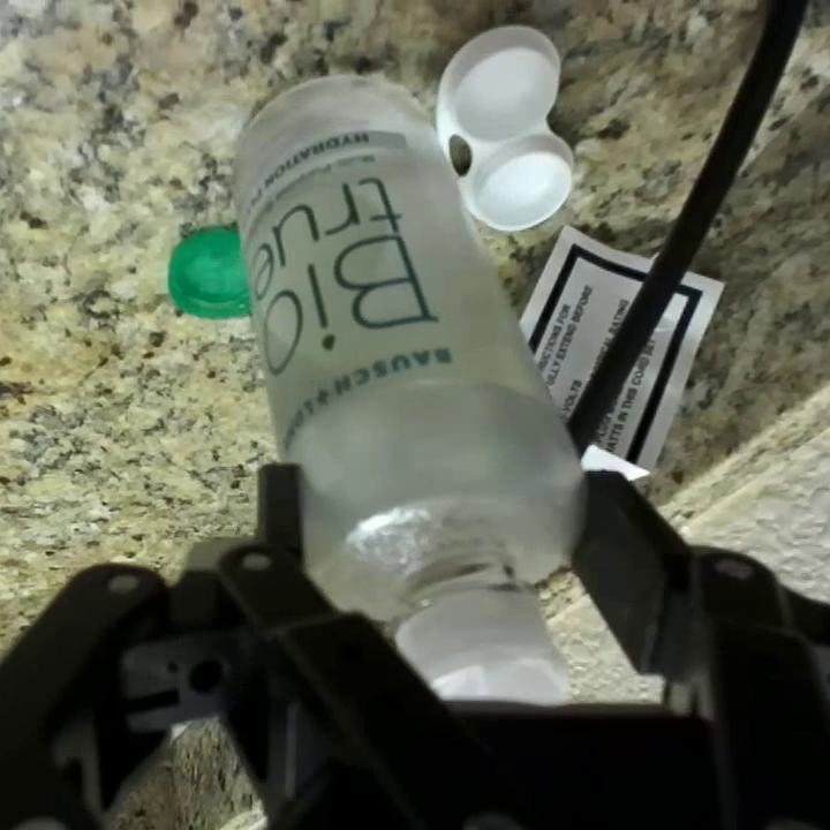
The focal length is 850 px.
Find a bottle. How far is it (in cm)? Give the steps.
Position in the image: (405, 329)
Edge pixels: (273, 430), (535, 367)
Size in pixels = sqrt((535 - 273)^2 + (430 - 367)^2) = 269 px
Physical size: about 5.4 cm
Depth = focal length * physical size / size in pixels = 850 * 5.4 / 269 = 17.1 cm
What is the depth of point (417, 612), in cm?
14.6
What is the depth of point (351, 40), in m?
0.219
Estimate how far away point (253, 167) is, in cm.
21.6
